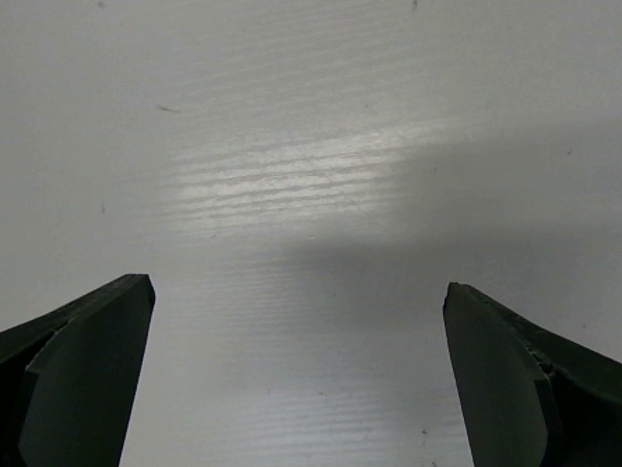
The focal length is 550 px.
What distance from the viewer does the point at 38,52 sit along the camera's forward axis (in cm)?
25.6

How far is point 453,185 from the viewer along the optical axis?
0.23 metres

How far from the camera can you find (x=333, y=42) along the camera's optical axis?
0.756 feet

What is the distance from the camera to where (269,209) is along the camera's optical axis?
242 mm

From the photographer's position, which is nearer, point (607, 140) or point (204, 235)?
point (607, 140)

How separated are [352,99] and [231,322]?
112 mm

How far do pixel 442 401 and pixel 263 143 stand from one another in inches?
5.35

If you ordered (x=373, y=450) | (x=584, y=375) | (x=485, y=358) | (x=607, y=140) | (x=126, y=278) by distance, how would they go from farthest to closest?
(x=373, y=450)
(x=607, y=140)
(x=126, y=278)
(x=485, y=358)
(x=584, y=375)

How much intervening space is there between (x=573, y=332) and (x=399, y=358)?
0.237 feet

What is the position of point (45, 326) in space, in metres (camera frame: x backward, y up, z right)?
(-0.102, -0.017, -0.049)

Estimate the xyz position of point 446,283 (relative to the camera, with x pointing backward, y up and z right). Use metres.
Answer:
(-0.230, -0.021, 0.057)

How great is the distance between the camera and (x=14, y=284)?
0.27 metres

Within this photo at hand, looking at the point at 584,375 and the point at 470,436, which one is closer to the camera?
the point at 584,375

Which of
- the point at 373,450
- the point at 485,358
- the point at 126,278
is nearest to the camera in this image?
the point at 485,358

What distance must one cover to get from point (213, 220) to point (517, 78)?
14.2 centimetres

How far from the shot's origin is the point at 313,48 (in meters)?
0.23

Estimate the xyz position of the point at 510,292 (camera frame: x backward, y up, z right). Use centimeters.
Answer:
(-22.6, -2.5, 8.3)

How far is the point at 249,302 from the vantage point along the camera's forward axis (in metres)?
0.25

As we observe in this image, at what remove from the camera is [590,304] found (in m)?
0.22

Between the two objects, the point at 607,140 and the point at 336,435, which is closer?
the point at 607,140

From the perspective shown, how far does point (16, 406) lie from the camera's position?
84mm

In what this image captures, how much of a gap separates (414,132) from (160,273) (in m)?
0.13

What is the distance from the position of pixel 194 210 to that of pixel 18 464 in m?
0.17
